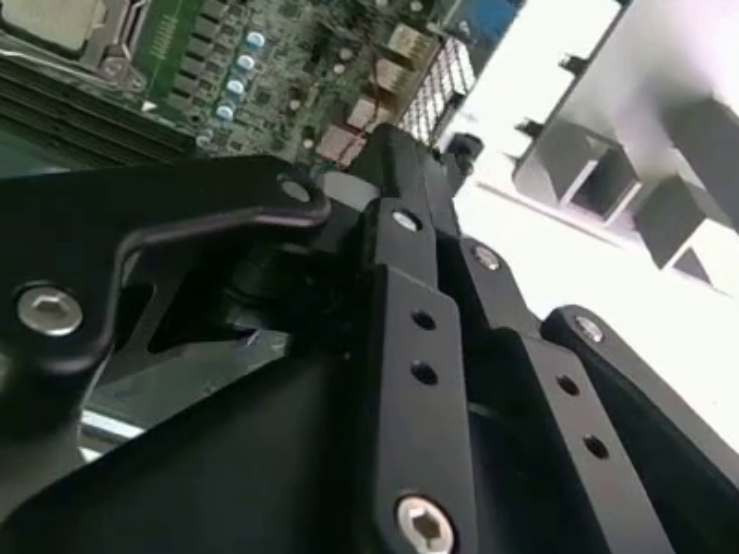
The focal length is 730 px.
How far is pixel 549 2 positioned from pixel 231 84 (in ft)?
0.649

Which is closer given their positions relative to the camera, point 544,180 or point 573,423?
point 573,423

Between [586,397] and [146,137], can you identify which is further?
[146,137]

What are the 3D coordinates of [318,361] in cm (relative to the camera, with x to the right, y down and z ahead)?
(-0.6, 1.0, 9.0)

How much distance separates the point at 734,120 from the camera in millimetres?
345

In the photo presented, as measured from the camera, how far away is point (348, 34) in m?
0.330

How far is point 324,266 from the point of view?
0.112 meters

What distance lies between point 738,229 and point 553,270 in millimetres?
137

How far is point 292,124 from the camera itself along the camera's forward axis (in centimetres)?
36.0

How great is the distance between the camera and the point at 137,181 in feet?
0.311

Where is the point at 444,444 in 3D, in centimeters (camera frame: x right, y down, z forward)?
(0.8, 1.7, 7.6)

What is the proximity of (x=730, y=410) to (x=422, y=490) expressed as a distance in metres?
0.504

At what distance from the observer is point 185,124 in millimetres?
360

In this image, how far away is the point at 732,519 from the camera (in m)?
0.095

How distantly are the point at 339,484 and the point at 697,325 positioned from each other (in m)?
0.440

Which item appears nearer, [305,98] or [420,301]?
[420,301]

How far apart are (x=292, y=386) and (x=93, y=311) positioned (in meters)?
0.024

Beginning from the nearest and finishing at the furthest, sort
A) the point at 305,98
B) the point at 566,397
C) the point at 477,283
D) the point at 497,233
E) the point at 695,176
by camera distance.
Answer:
1. the point at 566,397
2. the point at 477,283
3. the point at 305,98
4. the point at 695,176
5. the point at 497,233

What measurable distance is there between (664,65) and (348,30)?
0.156 meters

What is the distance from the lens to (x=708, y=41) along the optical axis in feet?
1.129

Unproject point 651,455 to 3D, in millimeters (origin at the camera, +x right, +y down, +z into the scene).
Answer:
(40, 25, 106)

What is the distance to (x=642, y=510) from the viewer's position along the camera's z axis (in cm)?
8.0

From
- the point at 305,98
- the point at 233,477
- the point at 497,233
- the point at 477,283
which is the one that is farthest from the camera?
the point at 497,233
